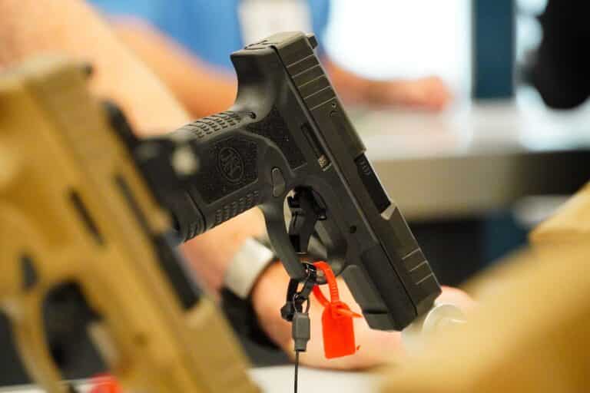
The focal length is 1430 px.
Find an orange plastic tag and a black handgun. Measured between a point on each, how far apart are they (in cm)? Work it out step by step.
Orange plastic tag: pixel (335, 318), depth ≈ 83.8 cm
Black handgun: pixel (313, 177), depth ≈ 80.4 cm
Difference across the image ≈ 8.3 cm
Depth difference = 83.8 - 80.4 = 3.4 cm
Straight-line distance = sqrt(difference across the image^2 + depth difference^2) = sqrt(8.3^2 + 3.4^2) = 9.0 cm
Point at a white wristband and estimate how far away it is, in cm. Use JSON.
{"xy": [246, 267], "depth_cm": 94.6}
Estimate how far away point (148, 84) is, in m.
1.111
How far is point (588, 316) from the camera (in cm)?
48.2
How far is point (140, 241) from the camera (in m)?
0.604
